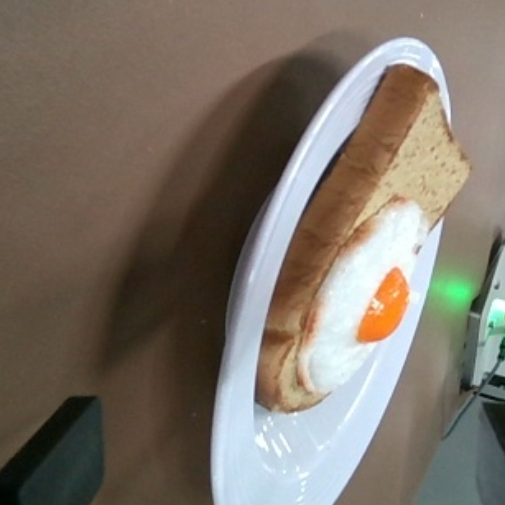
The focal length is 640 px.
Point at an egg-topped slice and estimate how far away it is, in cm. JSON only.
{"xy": [362, 300], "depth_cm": 24.8}
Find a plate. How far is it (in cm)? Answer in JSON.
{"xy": [282, 467], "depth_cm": 26.0}
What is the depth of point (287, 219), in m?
0.192
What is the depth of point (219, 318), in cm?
23.6
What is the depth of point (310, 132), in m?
0.189
